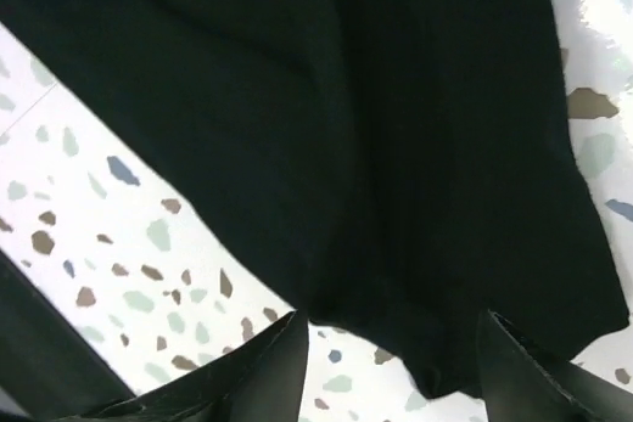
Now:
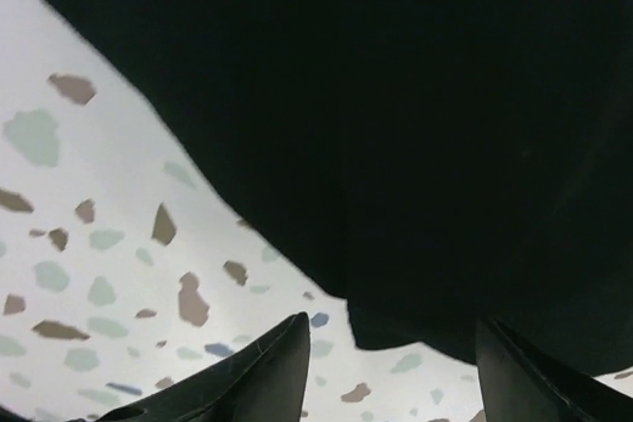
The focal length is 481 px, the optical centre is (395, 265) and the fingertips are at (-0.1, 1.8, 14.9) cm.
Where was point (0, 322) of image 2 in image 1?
[156, 357]
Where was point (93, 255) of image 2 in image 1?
[194, 307]
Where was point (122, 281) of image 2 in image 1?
[211, 325]
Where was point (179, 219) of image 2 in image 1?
[232, 279]
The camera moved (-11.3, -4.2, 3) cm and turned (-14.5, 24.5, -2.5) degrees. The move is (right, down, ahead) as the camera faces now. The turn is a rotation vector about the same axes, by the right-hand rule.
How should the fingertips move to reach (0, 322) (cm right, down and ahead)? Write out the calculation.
Same point in image 1: (156, 357)
Lens distortion: small
With the camera's turn undone = (156, 357) rotated by (14.5, -24.5, 2.5) degrees = (-192, 224)
Disparity in x = -192 - 0 = -192 px
Pixels from centre = -192 - 395 = -587 px
Depth = (focal length × move right - pixels from centre × move ahead) / disparity = (481 × (-11.3) - (-587) × 3) / (-192) = (-5435.3 - (-1761)) / (-192) = -3674.3 / (-192) = 19.1 cm
Right of the camera ≈ -15.9 cm
Down from the camera ≈ 2.3 cm
From the fingertips = (right, down, depth) - fingertips = (-15.9, 2.3, 19.1) - (-0.1, 1.8, 14.9) = (-15.8, 0.5, 4.2) cm
Between the fingers? no
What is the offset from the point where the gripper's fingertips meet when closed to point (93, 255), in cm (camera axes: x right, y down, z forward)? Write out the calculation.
Same point in image 1: (194, 307)
Lens distortion: small
With the camera's turn undone = (194, 307) rotated by (14.5, -24.5, 2.5) degrees = (-131, 157)
Disparity in x = -131 - 93 = -224 px
Pixels from centre = -131 - 395 = -526 px
Depth = (focal length × move right - pixels from centre × move ahead) / disparity = (481 × (-11.3) - (-526) × 3) / (-224) = (-5435.3 - (-1578)) / (-224) = -3857.3 / (-224) = 17.2 cm
Right of the camera ≈ -11.0 cm
Down from the camera ≈ -0.3 cm
From the fingertips = (right, down, depth) - fingertips = (-11.0, -0.3, 17.2) - (-0.1, 1.8, 14.9) = (-10.9, -2.1, 2.3) cm
Between the fingers? no
